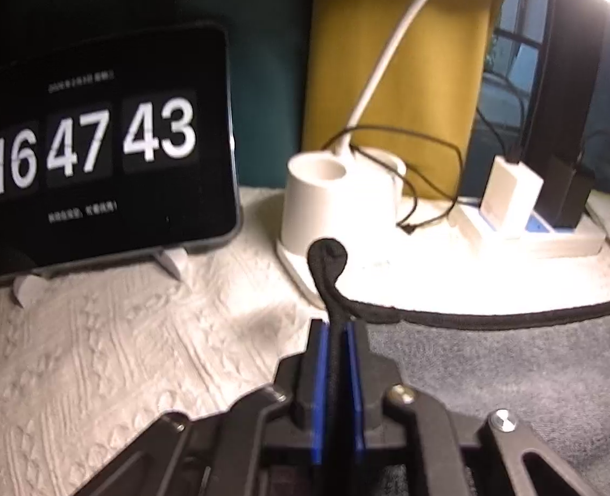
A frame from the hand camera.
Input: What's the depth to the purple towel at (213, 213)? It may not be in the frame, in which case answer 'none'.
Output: none
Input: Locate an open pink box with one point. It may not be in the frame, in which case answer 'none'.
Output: none
